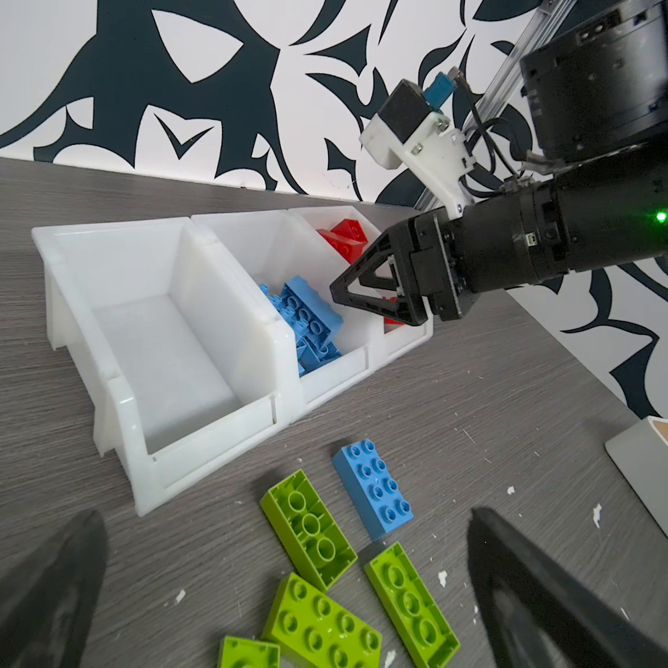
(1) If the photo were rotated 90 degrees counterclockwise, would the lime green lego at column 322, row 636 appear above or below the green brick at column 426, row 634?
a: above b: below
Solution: b
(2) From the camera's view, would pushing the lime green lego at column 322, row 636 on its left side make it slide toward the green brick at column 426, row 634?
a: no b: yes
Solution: b
